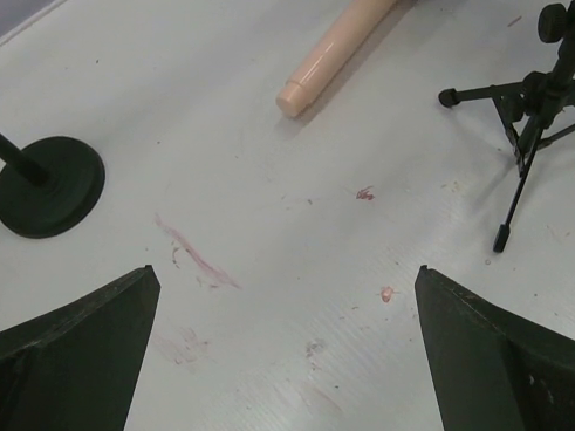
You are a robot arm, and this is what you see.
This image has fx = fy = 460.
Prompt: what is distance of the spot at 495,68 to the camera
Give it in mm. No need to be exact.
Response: 449

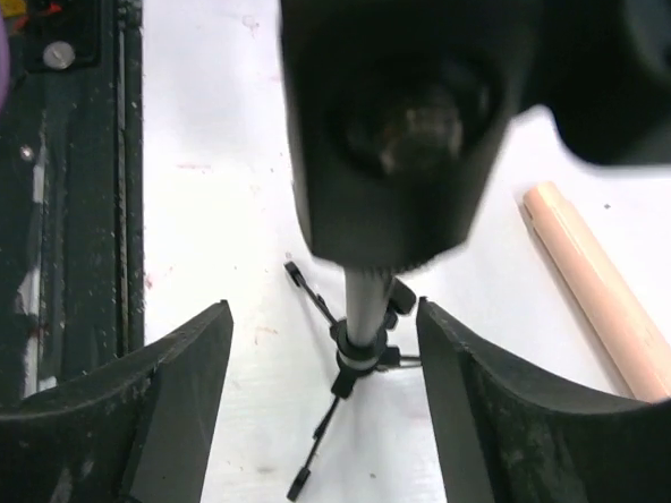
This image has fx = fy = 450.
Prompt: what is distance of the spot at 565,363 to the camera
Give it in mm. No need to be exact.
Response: 315

